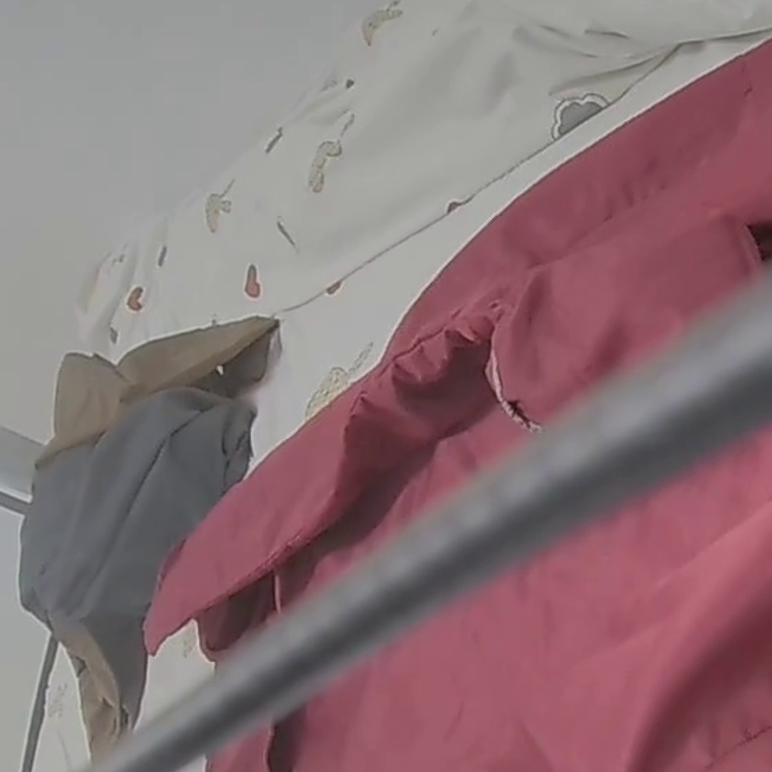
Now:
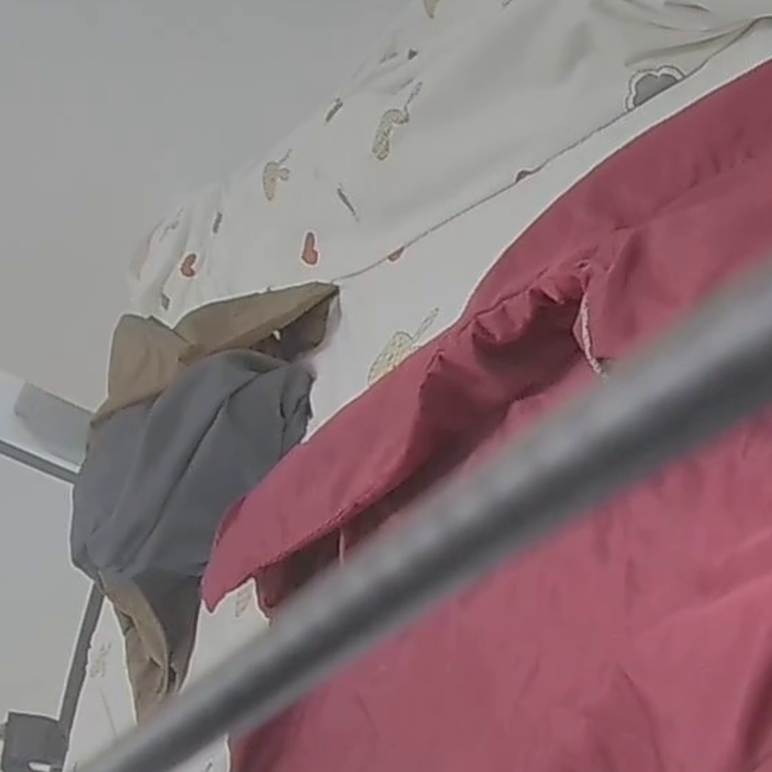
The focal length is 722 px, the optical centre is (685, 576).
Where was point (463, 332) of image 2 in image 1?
[385, 373]
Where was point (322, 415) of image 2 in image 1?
[260, 454]
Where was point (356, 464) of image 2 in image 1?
[287, 506]
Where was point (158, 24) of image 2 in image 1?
[100, 56]
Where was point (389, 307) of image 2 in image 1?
[326, 341]
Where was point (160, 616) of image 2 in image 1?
[111, 658]
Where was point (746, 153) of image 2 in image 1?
[659, 185]
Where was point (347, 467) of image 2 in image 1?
[280, 508]
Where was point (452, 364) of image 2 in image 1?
[373, 406]
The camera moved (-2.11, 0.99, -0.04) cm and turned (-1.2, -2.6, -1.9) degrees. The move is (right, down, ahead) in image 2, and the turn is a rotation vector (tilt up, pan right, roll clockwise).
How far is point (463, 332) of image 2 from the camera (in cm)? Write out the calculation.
Match in image 1: (385, 373)
Lens distortion: too large to triangulate
Depth ≈ 35.7 cm
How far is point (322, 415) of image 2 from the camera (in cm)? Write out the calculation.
Match in image 1: (260, 454)
Lens distortion: too large to triangulate
Depth ≈ 60.3 cm
